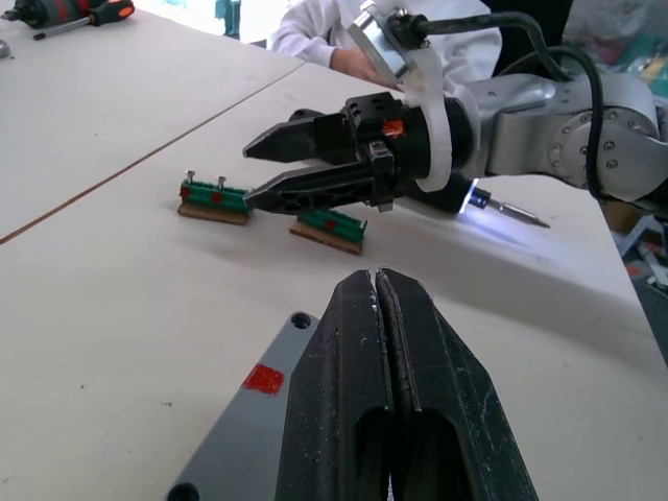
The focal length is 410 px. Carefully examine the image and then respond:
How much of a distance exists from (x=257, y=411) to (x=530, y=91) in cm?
24.4

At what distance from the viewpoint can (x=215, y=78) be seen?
1.504 ft

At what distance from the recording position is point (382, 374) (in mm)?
63

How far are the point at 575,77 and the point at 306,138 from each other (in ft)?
0.568

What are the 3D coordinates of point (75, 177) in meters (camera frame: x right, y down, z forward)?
(-0.171, -0.048, 0.269)

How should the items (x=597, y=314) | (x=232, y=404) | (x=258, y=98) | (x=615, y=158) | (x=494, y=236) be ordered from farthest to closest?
(x=258, y=98) > (x=494, y=236) > (x=597, y=314) > (x=615, y=158) > (x=232, y=404)

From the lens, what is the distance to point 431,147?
9.48 inches

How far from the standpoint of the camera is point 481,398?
0.203 feet

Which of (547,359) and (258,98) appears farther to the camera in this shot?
(258,98)

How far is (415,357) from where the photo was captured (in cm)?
6.5

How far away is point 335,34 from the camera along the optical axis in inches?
34.10

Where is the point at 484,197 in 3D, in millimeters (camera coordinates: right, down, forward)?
(126, -45, 347)

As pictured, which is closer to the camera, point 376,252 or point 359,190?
point 359,190

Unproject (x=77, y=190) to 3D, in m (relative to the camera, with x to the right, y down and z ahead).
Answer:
(-0.164, -0.039, 0.260)

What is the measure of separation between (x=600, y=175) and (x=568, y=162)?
1.9 centimetres

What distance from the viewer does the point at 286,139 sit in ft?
0.926

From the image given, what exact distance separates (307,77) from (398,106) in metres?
0.332

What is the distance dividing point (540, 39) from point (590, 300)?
0.610 ft

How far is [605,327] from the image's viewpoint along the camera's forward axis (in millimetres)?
280

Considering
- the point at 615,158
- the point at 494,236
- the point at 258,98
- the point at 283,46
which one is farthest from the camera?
the point at 283,46

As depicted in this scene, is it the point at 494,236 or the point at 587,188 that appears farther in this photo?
the point at 494,236

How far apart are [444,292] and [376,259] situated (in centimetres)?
4.9

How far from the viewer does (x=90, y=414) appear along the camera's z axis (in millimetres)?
160
